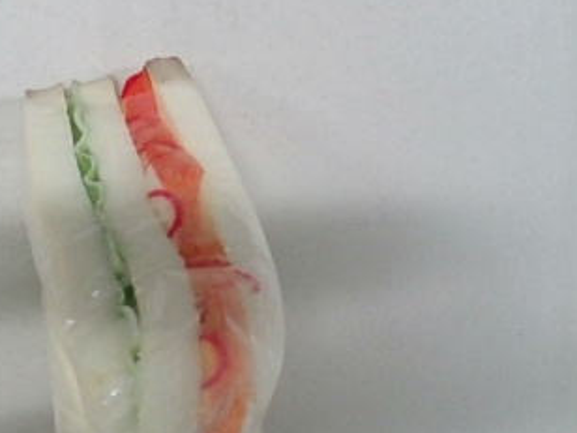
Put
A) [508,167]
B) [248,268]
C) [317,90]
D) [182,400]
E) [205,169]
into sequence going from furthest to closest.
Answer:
[508,167], [317,90], [205,169], [248,268], [182,400]

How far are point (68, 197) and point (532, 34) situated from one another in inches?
7.04

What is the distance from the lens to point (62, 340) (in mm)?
137

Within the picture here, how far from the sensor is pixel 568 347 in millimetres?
288

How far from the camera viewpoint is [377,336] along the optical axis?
261 mm

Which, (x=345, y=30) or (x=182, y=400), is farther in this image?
(x=345, y=30)

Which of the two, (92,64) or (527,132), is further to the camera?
(527,132)

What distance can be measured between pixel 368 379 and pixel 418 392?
0.022 metres

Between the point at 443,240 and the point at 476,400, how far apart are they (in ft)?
0.212

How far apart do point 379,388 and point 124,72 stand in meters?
0.142

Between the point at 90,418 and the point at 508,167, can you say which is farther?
the point at 508,167

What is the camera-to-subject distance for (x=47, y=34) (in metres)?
0.211

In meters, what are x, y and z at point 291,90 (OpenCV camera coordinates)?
(0.000, -0.040, 0.238)

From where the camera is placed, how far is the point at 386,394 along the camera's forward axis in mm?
265

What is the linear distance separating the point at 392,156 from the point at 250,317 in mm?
125

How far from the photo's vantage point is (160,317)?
0.136 metres

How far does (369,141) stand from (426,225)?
0.037m

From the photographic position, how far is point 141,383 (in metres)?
0.129

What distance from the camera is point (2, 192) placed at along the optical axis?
0.213 meters

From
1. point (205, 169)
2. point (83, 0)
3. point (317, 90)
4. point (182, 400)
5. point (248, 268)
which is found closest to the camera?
point (182, 400)

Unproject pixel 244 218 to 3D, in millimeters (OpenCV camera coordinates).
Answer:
(-10, 0, 160)

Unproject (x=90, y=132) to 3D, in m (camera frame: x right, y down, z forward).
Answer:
(-0.050, -0.021, 0.182)

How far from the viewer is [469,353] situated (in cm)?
27.4
